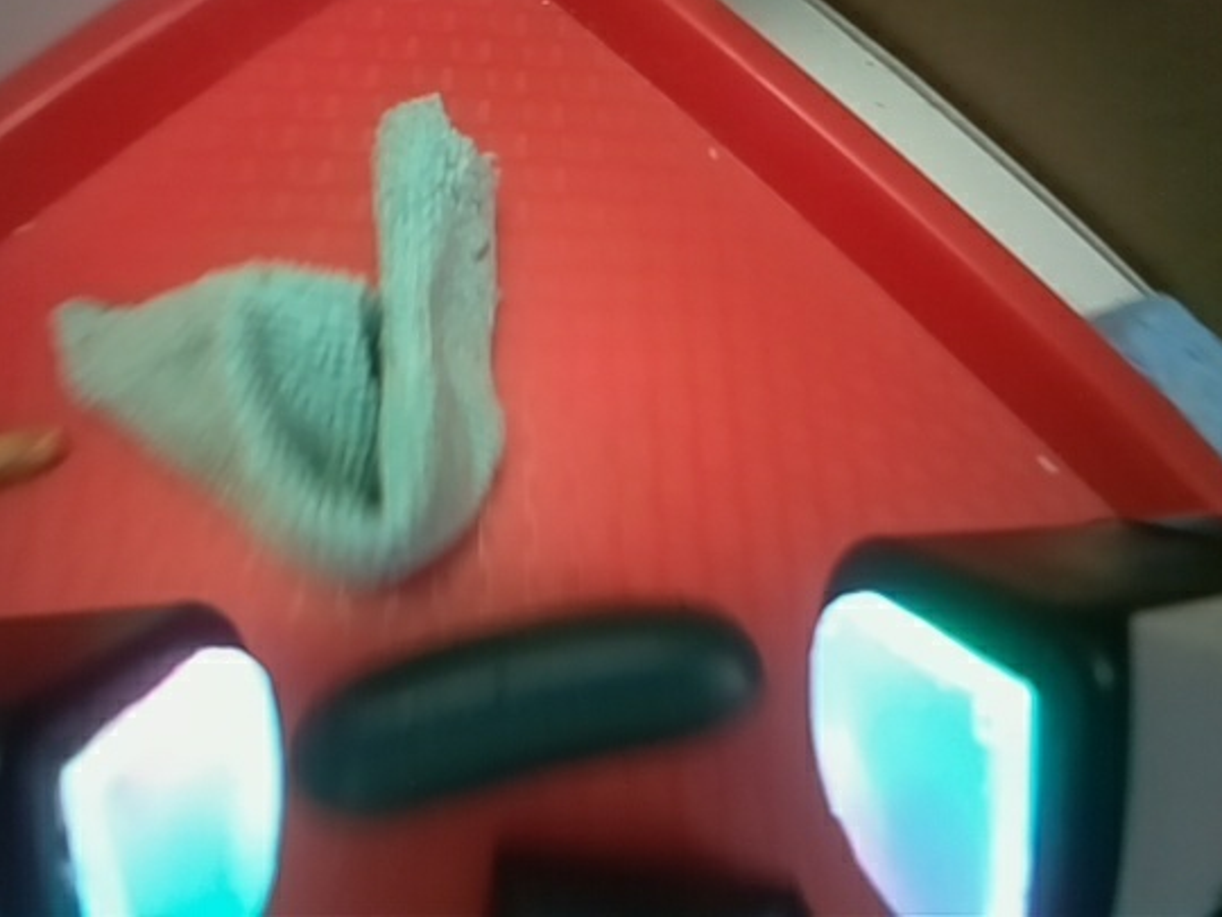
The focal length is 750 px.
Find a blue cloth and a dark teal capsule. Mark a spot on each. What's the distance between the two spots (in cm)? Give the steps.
Blue cloth: pixel (351, 399), depth ≈ 10.2 cm
Dark teal capsule: pixel (526, 705), depth ≈ 10.9 cm
Offset across the image ≈ 5.1 cm
Depth offset = 10.9 - 10.2 = 0.7 cm
Distance = sqrt(offset across the image^2 + depth offset^2) = sqrt(5.1^2 + 0.7^2) = 5.1 cm
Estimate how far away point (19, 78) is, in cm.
13.7
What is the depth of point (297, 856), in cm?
11.9
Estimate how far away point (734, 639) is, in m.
0.116
